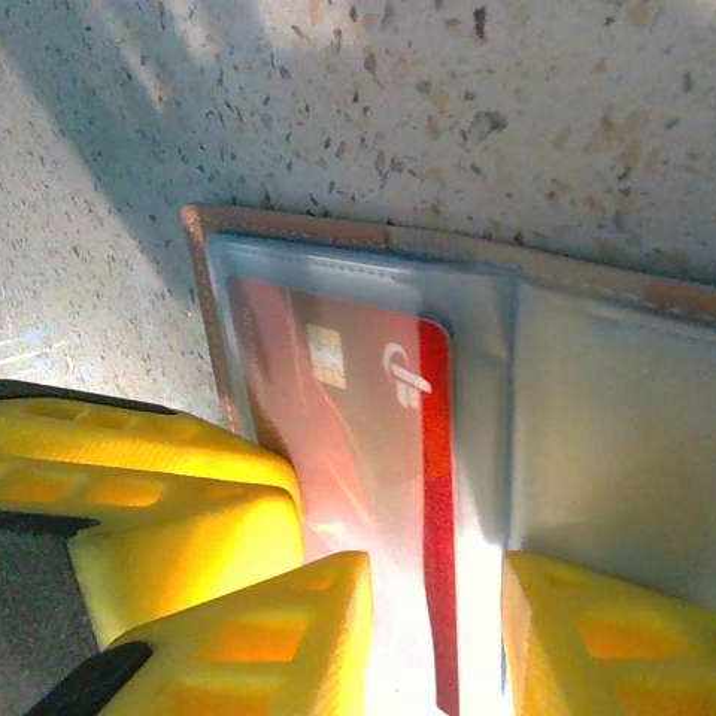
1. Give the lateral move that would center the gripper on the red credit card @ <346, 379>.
Just about 16 millimetres to the left.
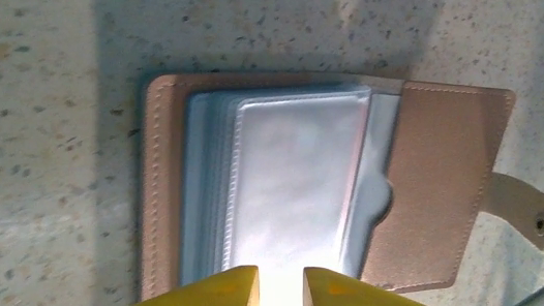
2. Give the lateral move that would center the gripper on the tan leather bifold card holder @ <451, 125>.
Just about 72 millimetres to the right.
